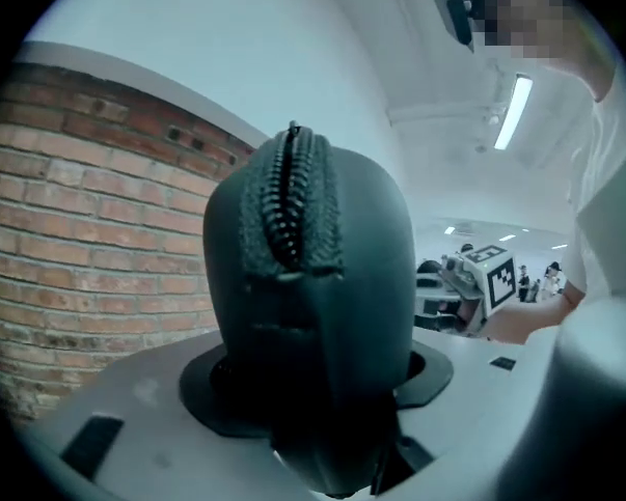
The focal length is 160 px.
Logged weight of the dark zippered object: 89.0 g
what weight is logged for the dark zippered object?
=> 89.0 g
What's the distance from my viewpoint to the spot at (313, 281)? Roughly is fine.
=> 6 centimetres
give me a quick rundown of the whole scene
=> A dark rounded object with a zipper stands upright in the middle, close to the camera, over a pale surface. There's a brick wall on the left, and on the right a person in a white top near a device with black-and-white square markers. Behind them is a bright room with a white ceiling, strip lights and a few people far off.
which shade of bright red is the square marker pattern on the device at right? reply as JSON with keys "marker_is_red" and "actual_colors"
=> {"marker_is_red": false, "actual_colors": ["black", "white"]}
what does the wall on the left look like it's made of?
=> It looks like it's made of bricks with mortar between them.
